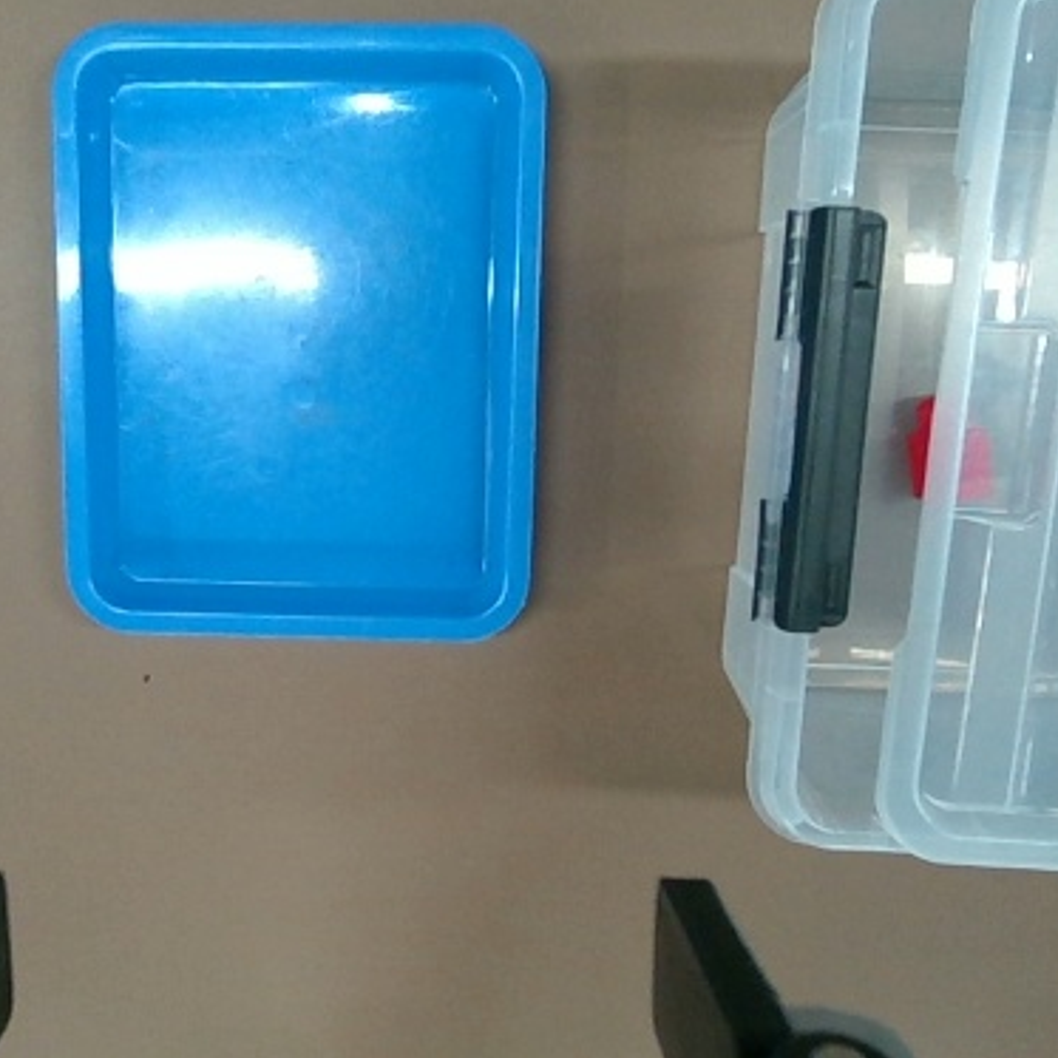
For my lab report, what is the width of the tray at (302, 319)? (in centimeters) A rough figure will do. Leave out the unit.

27

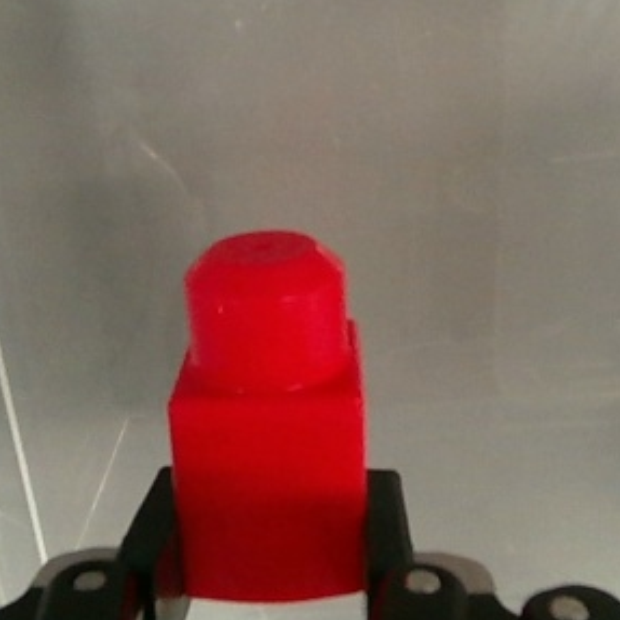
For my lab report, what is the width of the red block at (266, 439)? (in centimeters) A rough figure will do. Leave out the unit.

3

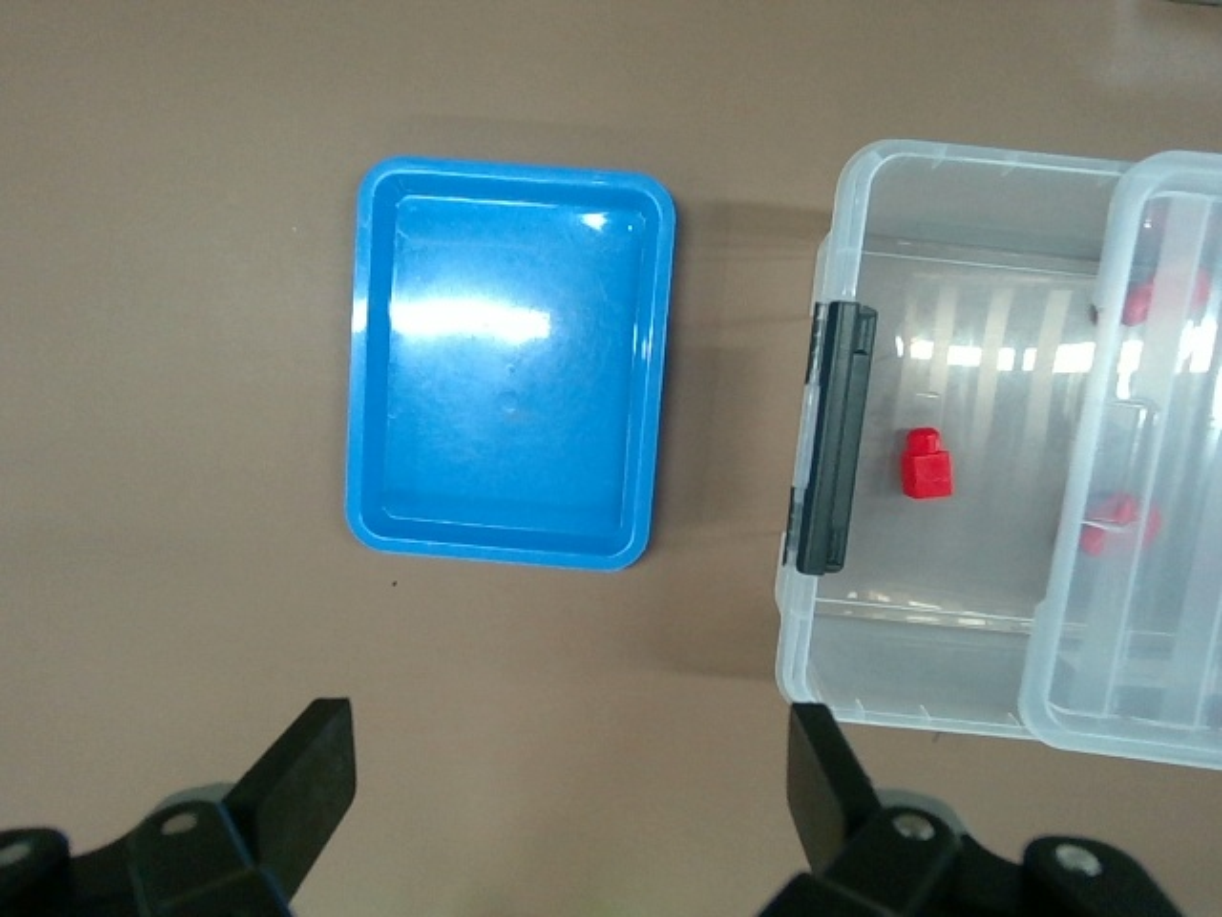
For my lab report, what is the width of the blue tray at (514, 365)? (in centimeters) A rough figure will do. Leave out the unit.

27

